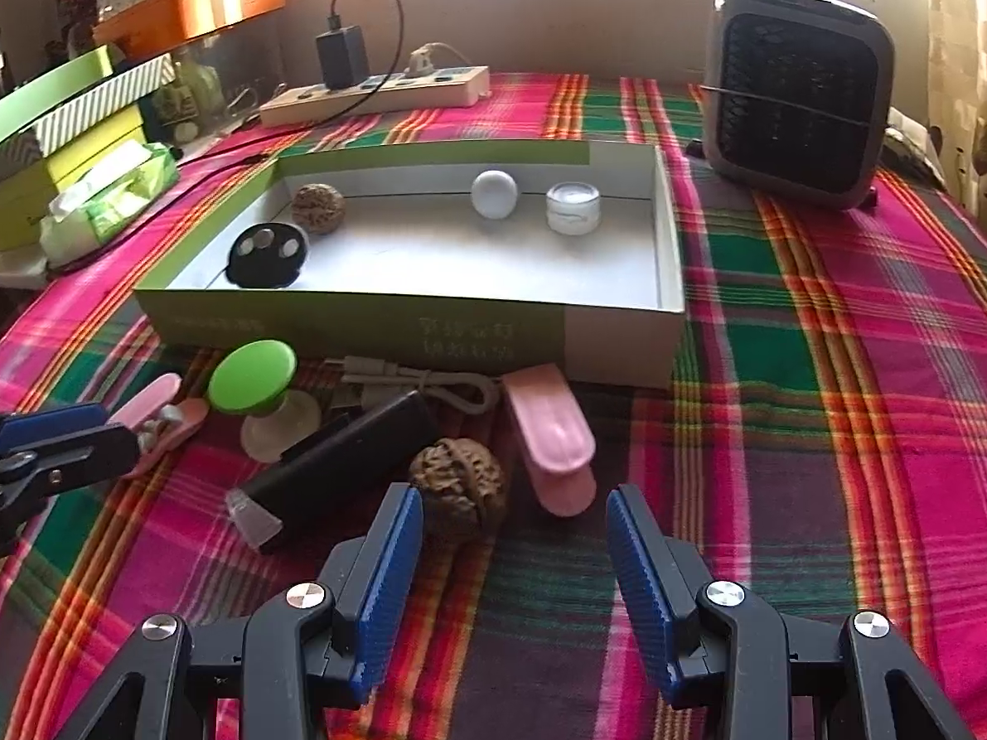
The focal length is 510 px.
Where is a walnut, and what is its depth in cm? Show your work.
Position in the image: (460, 480)
Endpoints: (458, 438), (458, 536)
Span in the image = 536 - 438 = 98 px
Actual span ≈ 2.7 cm
Depth = focal length · actual span / span in the image = 510 · 2.7 / 98 = 14.1 cm
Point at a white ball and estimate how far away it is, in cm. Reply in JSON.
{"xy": [492, 188], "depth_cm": 25.6}
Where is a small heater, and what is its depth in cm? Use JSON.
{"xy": [800, 69], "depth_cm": 21.6}
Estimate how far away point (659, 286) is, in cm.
21.5
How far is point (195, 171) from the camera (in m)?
0.41
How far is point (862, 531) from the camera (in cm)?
12.9
